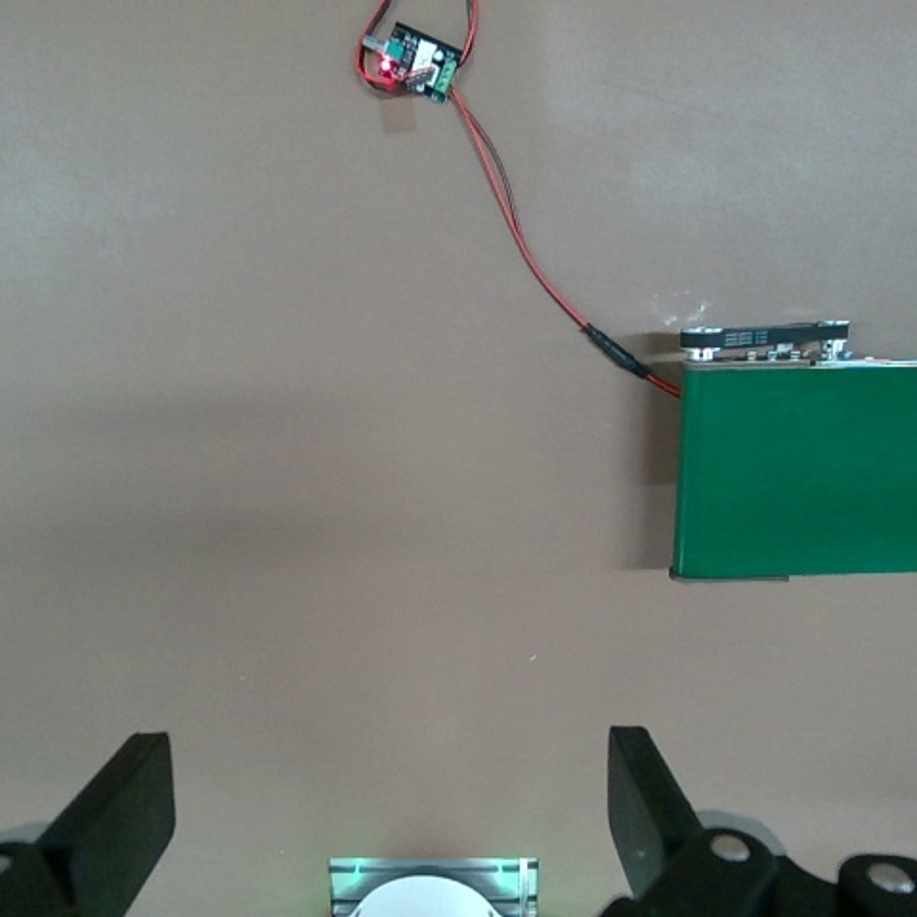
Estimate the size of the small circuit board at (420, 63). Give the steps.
Actual size ≈ 4.8 cm
Edges: (384, 47), (451, 77)
Apparent size = √((451 − 384)² + (77 − 47)²) = 73 px
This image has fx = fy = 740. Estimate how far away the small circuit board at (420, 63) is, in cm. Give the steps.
Distance from the camera = focal length × actual size ÷ apparent size = 740 × 4.8 ÷ 73 = 48.7 cm
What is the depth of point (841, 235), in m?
0.528
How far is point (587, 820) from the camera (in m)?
0.670
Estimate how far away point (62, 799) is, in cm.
67.7
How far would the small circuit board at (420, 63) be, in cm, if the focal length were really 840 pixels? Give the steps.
Distance from the camera = focal length × actual size ÷ apparent size = 840 × 4.8 ÷ 73 = 55.2 cm
